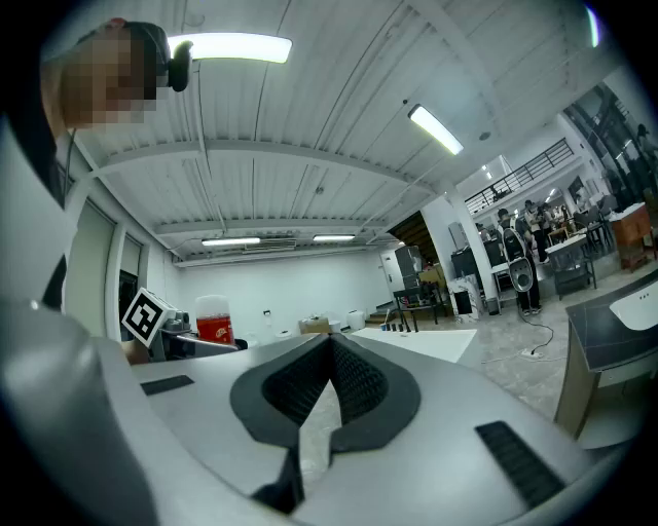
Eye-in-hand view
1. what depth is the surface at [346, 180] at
2.449 metres
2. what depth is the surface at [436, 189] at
2.935 metres
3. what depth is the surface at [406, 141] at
1.792 metres
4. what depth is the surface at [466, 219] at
2.474 metres
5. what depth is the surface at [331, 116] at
1.343 metres
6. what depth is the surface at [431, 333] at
1.235 metres
